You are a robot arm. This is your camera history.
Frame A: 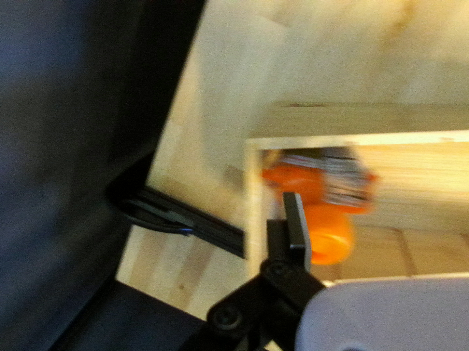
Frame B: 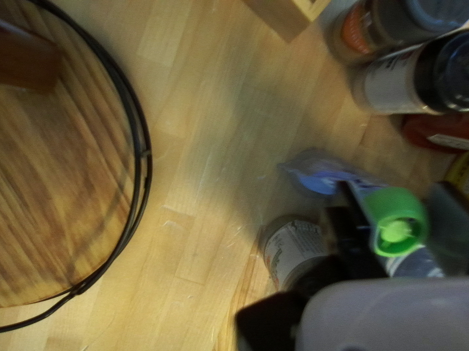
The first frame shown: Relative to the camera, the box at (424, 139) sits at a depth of 0.215 m.
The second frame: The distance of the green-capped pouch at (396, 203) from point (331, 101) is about 0.155 m.
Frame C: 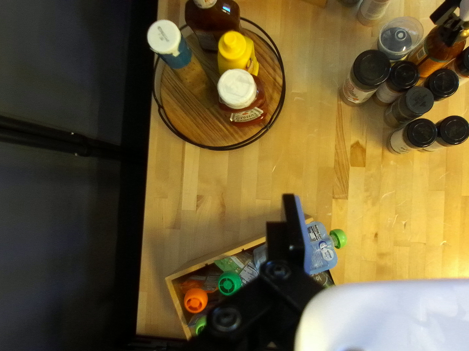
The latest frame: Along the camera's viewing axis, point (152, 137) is 0.676 m out.
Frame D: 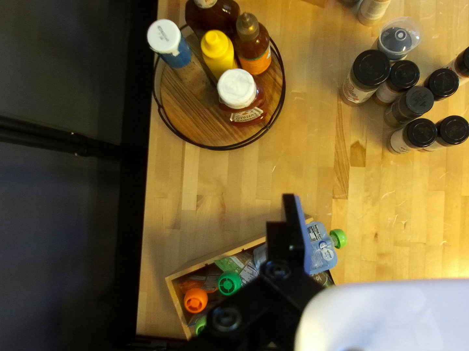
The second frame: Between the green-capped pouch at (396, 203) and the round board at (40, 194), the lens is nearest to the green-capped pouch.
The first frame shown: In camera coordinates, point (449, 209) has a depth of 0.311 m.
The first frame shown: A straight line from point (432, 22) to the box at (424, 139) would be 0.114 m long.
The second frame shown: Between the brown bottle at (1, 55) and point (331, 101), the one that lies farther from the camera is point (331, 101).
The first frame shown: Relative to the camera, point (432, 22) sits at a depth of 0.264 m.
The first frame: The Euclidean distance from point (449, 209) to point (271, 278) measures 0.283 m.
